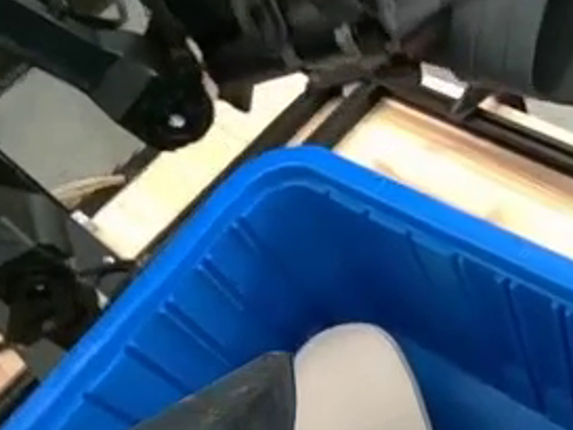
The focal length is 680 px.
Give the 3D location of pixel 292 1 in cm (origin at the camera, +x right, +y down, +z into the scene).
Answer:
(0.7, -14.9, 49.4)

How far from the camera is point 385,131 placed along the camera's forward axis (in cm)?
71.1

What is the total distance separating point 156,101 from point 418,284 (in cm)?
22.8

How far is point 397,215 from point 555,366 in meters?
0.130

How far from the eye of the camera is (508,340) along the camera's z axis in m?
0.399

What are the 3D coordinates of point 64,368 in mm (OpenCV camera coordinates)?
(-119, 85, 406)

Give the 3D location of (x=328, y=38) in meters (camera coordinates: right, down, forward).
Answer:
(0.032, -0.125, 0.499)

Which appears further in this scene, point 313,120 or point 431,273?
point 313,120

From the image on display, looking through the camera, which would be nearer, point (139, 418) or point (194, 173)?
point (139, 418)

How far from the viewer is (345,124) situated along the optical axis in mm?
729

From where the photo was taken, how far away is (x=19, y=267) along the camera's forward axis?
21.58 inches

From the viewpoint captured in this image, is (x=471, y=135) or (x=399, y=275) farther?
(x=471, y=135)

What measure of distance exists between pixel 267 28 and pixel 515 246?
262 millimetres

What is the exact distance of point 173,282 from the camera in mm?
430

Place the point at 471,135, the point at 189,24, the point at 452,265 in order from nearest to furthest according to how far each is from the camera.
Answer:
the point at 452,265 → the point at 189,24 → the point at 471,135

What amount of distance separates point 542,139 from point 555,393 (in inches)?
11.05

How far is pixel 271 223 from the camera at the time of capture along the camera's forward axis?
0.464 metres

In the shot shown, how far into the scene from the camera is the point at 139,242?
2.507ft

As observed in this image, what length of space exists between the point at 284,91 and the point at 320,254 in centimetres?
37.2

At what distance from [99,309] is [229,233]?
21.5cm

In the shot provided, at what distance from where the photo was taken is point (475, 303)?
0.390m

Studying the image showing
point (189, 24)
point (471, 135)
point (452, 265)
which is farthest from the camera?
point (471, 135)

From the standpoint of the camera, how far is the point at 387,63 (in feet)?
1.680
